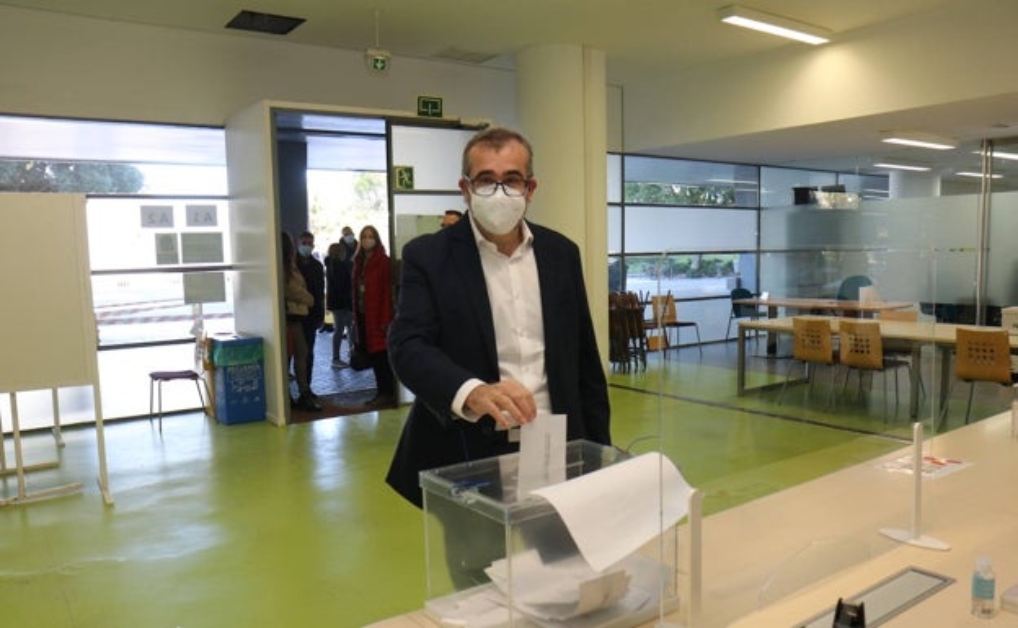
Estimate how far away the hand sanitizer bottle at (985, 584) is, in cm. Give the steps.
Edges: (983, 557), (983, 618)
Real span ≈ 10.3 cm
Span in pixels = 618 - 557 = 61 px
Focal length ≈ 740 px
Depth = focal length × real span / span in pixels = 740 × 10.3 / 61 = 125.0 cm
